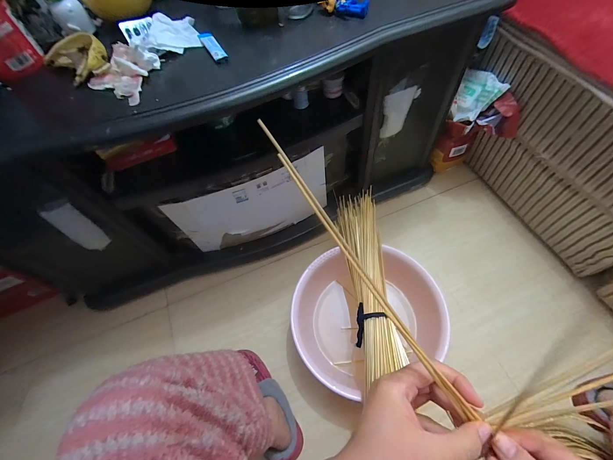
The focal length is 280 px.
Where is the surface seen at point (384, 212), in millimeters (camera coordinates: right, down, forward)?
(254, -58, 915)

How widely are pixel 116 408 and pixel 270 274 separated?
1.894 ft

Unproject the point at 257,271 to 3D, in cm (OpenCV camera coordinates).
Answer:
(-15.0, 12.9, 87.2)

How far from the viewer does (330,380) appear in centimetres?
61.7

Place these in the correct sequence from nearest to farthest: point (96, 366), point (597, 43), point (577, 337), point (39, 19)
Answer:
point (39, 19)
point (597, 43)
point (577, 337)
point (96, 366)

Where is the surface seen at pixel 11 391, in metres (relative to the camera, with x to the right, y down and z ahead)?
(-0.877, 0.480, 0.840)

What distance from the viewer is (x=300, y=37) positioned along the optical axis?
51.3cm

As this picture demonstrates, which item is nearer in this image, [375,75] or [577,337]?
[375,75]

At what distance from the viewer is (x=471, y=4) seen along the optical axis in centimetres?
48.3

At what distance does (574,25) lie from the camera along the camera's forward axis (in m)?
0.62

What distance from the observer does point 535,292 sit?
2.525 ft

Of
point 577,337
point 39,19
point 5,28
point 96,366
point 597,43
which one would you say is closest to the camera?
point 5,28

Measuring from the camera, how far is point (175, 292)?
2.874ft

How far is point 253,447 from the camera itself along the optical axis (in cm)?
46.2

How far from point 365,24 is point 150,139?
49.2 centimetres

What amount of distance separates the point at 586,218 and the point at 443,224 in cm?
32.3

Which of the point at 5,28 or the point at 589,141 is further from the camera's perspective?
the point at 589,141

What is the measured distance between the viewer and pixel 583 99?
59.2cm

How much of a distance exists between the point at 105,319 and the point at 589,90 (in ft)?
4.41

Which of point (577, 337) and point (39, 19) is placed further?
point (577, 337)

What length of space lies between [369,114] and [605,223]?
0.58 metres

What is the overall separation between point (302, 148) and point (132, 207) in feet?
1.33

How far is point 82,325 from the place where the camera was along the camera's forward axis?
879 millimetres
